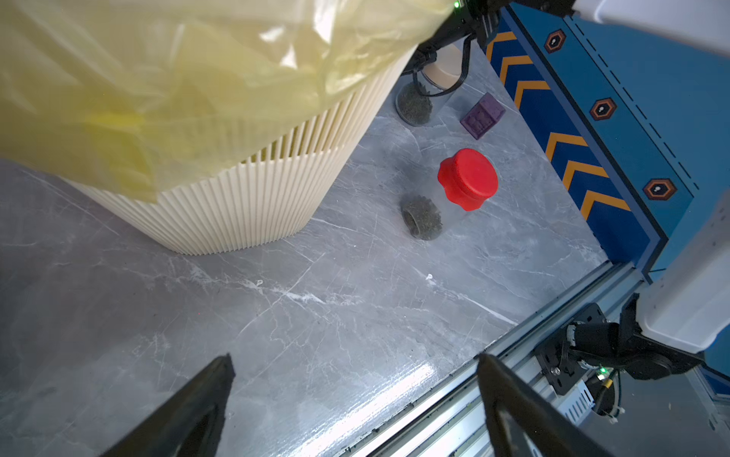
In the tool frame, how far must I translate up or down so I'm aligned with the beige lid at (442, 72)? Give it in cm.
The gripper's vertical error to the beige lid at (442, 72), expressed in its own frame, is 10.6 centimetres up.

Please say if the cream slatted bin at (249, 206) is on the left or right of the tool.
Confirmed: left.

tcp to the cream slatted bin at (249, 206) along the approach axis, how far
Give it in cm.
Roughly 12.0 centimetres.

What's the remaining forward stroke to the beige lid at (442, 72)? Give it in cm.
About 39.3 centimetres.

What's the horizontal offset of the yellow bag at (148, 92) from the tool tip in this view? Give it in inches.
1.9 inches to the left to line up with the yellow bag at (148, 92).

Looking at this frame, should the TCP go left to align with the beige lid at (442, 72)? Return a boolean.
False

